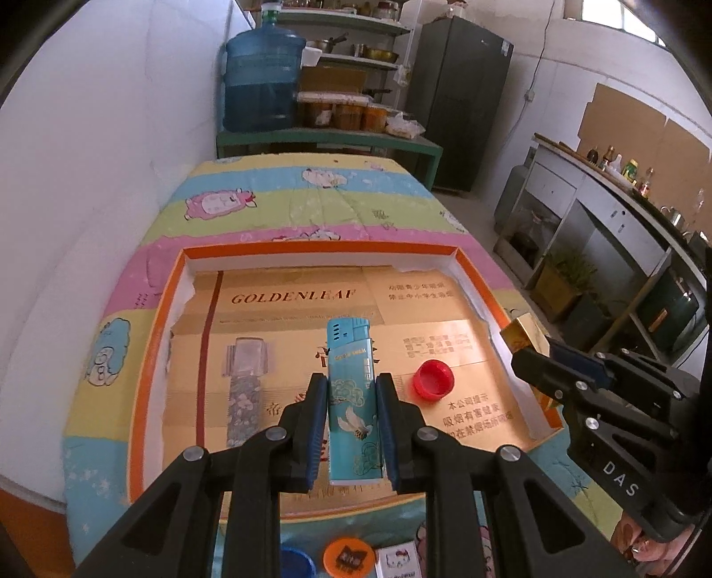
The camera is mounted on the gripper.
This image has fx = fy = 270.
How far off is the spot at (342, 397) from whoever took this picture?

around 0.117 metres

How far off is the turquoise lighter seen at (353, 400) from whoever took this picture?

around 0.116 metres

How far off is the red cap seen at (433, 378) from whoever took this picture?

around 0.200 metres

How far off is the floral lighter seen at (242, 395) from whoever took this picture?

around 0.153 metres

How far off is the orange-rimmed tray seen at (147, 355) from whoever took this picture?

around 0.147 metres

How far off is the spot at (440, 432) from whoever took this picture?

around 0.078 metres

